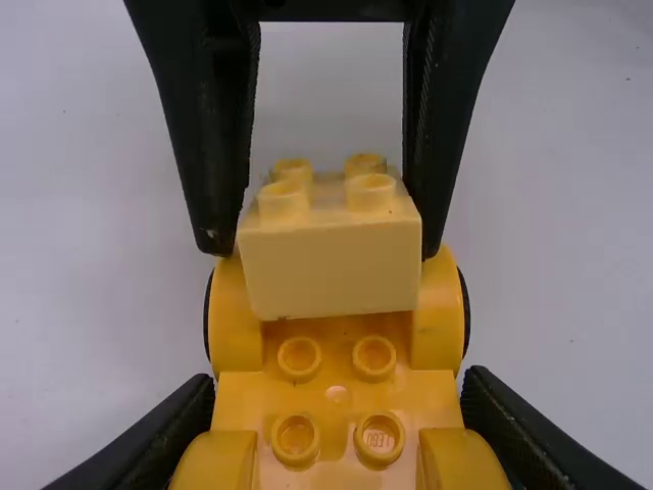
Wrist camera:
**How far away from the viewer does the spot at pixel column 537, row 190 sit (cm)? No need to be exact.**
16

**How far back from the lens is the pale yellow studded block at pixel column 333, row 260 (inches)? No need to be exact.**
3

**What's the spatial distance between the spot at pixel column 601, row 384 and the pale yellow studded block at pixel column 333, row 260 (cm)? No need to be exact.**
9

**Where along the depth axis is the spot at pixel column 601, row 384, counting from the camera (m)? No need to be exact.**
0.11

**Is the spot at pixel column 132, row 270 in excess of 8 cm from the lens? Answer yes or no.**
yes

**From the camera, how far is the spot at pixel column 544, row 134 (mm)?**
180

